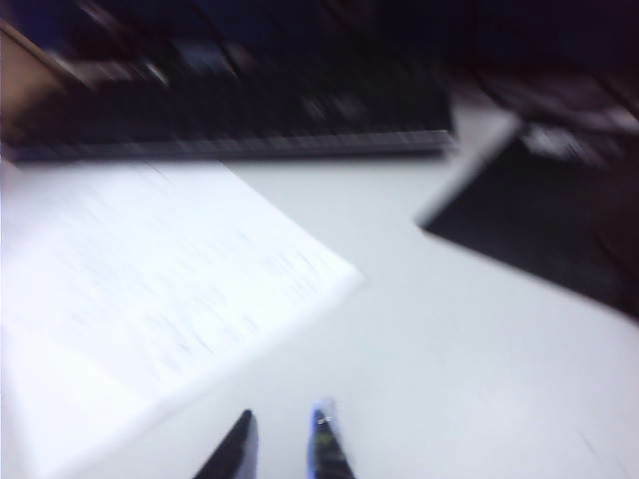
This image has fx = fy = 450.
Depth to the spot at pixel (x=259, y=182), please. It's about 0.406 meters away.
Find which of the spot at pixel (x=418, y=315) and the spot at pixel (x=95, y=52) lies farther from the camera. My answer is the spot at pixel (x=95, y=52).
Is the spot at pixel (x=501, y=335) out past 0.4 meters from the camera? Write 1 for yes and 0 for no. 0
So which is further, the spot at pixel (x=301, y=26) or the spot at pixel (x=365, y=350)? The spot at pixel (x=301, y=26) is the more distant one.
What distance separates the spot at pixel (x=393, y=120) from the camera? Somewhere near 0.396 meters.
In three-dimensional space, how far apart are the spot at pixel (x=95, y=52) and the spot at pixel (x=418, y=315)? Close to 0.514 meters.
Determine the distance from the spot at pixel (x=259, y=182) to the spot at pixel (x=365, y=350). That's roughly 0.200 meters.
